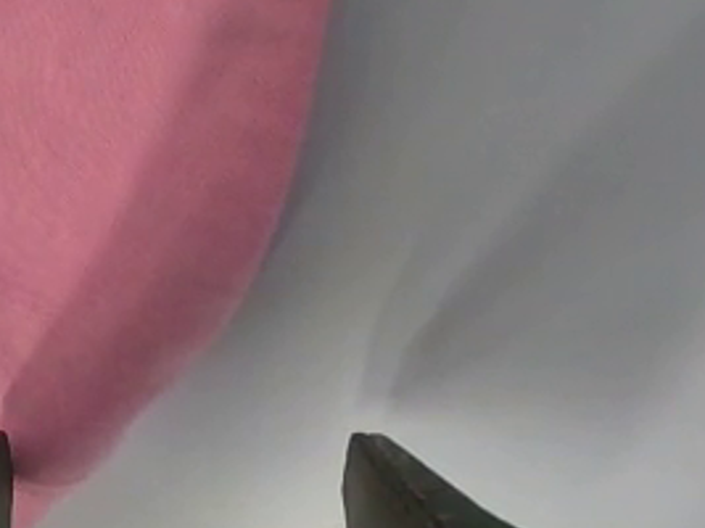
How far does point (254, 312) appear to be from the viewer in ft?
0.495

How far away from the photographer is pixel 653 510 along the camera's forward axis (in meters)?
0.160

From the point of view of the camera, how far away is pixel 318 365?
0.153m

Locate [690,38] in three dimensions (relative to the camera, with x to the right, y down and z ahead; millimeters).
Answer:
(37, -25, 127)

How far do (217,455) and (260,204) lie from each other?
0.145 ft

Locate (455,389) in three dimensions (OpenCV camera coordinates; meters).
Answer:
(0.014, 0.019, 0.154)

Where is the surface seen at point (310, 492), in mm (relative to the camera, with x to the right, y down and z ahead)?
(-7, 36, 162)

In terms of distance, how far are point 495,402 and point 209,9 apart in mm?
69

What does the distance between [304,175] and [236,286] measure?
0.018m

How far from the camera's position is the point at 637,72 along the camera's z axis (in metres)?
0.129

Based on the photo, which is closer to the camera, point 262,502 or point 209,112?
point 209,112

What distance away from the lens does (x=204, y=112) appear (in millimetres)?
134

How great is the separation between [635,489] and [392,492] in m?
0.060

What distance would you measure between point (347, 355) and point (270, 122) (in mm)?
37

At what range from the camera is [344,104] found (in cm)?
13.6

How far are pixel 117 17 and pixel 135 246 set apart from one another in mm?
31

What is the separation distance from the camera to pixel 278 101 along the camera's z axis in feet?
0.441

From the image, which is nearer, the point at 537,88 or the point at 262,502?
the point at 537,88

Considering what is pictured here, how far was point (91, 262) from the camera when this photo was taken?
0.472ft

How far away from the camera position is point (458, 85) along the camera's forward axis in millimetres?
132
